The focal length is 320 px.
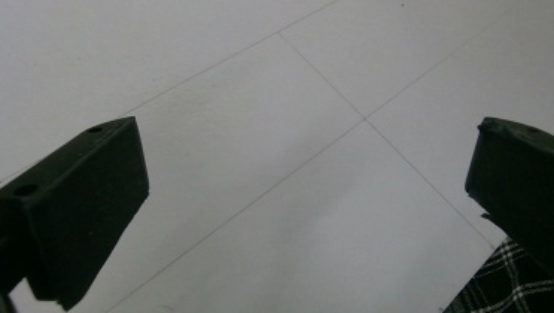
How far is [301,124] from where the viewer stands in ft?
0.681

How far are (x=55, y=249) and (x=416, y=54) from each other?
250 mm

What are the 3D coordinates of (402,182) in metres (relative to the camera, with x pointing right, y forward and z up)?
(0.077, 0.196, -0.016)

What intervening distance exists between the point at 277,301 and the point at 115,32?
0.207 metres

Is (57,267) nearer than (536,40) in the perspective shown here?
Yes

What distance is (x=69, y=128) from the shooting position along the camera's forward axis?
19.5cm

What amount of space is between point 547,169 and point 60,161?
0.102 metres

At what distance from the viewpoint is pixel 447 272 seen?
0.175 meters

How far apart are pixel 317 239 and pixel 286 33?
15.1 centimetres

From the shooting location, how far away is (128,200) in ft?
0.277

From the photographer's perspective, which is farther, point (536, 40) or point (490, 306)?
point (536, 40)

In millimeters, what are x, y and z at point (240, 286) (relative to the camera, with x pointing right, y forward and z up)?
(-18, 164, -66)

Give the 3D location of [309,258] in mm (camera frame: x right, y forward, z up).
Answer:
(17, 173, -55)

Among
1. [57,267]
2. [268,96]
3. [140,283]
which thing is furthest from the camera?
[268,96]

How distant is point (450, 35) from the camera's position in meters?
0.251

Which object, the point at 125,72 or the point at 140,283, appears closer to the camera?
the point at 140,283

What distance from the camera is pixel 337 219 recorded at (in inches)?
7.19

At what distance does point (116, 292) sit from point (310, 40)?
200 millimetres

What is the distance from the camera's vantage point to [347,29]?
24.6 cm

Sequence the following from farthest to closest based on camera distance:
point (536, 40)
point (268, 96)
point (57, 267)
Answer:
point (536, 40) > point (268, 96) > point (57, 267)

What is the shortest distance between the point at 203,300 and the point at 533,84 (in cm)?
27.3

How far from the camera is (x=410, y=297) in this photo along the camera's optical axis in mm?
168

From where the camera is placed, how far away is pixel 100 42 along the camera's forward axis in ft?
0.733
